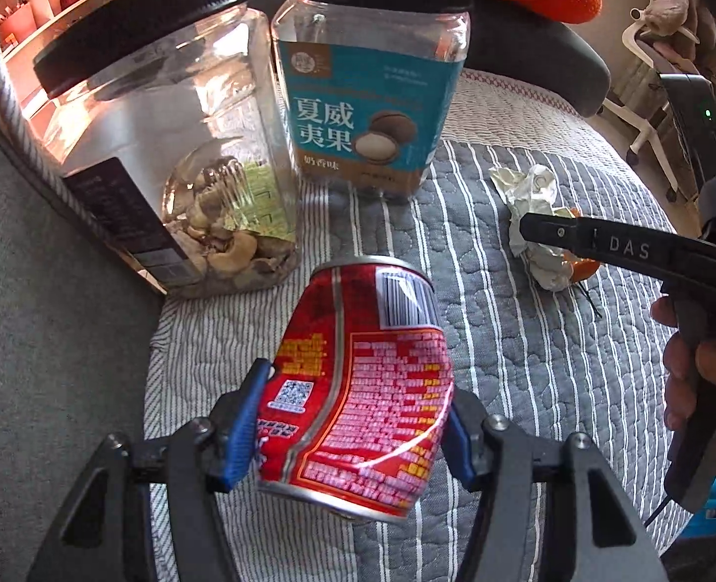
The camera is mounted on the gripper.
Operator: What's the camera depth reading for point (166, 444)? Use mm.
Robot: 63
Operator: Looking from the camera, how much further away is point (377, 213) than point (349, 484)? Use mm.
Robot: 136
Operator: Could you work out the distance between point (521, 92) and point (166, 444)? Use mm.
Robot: 458
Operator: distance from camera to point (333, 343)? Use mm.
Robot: 99
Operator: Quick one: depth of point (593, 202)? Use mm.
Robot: 233
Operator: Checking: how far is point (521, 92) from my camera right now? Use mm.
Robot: 290
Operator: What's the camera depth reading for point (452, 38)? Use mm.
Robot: 97
